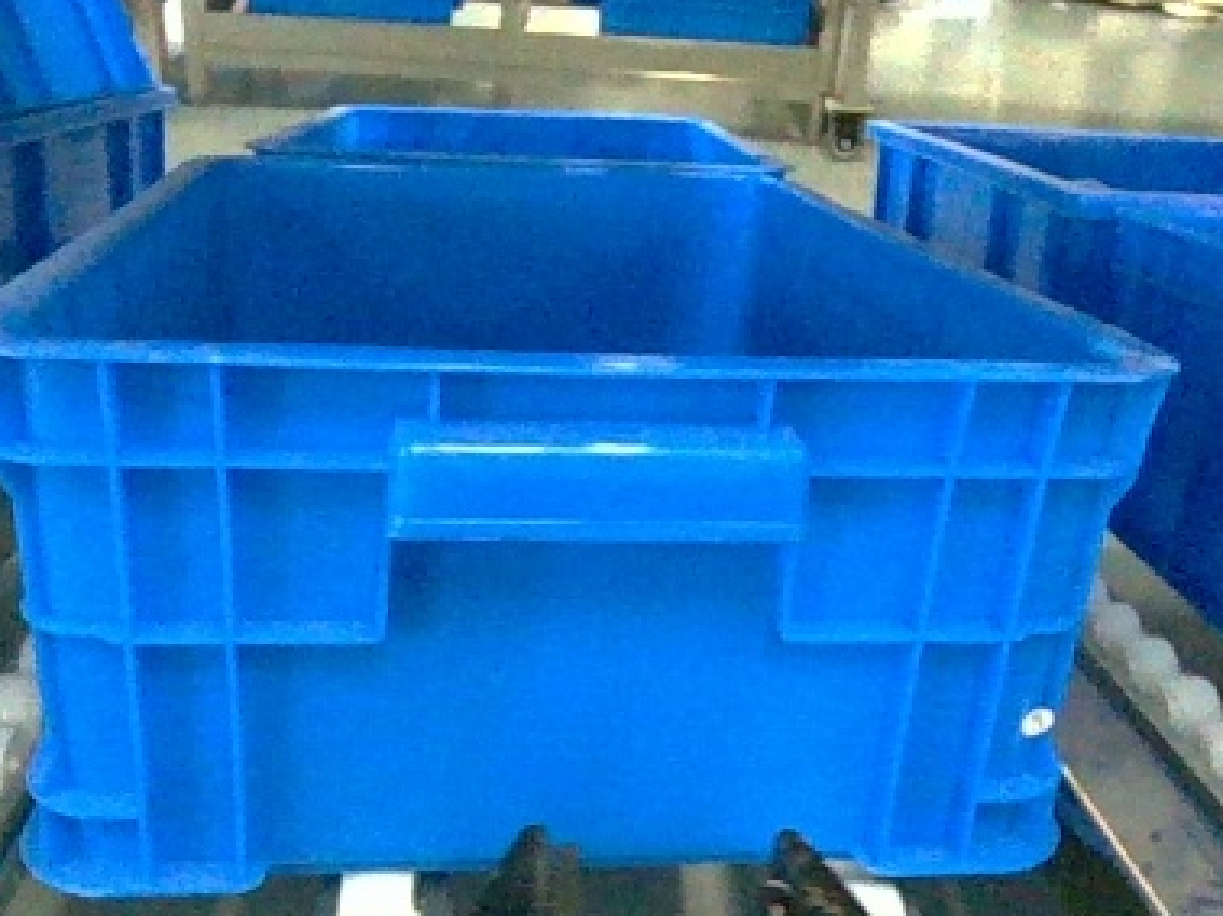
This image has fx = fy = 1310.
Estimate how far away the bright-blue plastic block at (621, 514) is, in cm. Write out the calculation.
Physical size ≈ 28.9 cm
Opposite edges: (16, 531), (1112, 502)
Size in the image = sqrt((1112 - 16)^2 + (531 - 502)^2) = 1096 px
Depth = focal length * physical size / size in the image = 1310 * 28.9 / 1096 = 34.5 cm
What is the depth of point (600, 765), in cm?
37.1
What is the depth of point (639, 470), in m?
0.315
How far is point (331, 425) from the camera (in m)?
0.316
